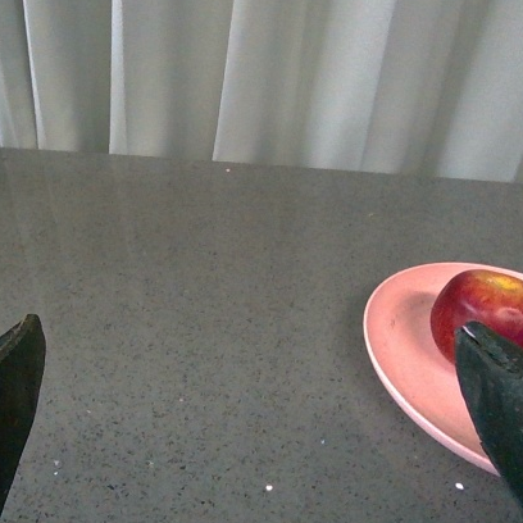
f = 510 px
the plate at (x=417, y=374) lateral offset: Right 16.4 cm.
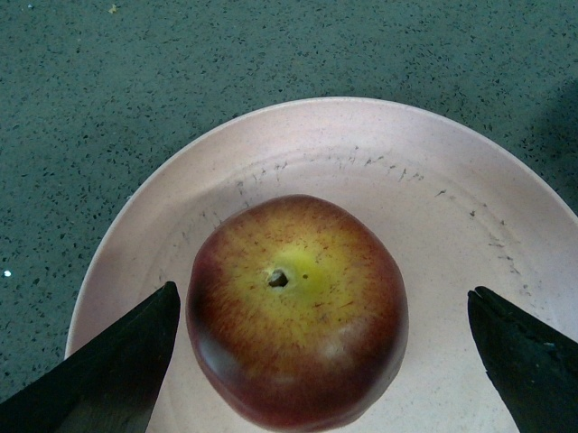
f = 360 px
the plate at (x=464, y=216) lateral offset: Right 7.9 cm.
